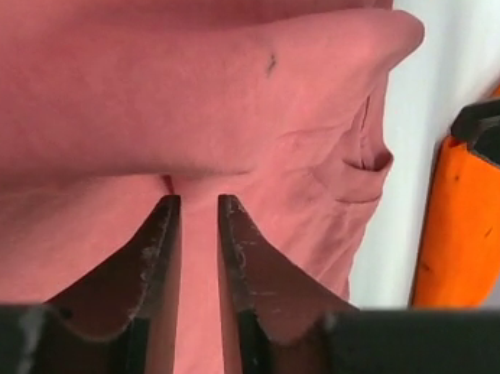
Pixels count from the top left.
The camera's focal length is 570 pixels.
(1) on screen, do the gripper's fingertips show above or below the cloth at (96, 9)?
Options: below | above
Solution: below
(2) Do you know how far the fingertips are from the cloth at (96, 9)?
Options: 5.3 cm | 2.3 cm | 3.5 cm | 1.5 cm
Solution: 5.3 cm
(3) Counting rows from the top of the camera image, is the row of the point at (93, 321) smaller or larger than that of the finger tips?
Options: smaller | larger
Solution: larger
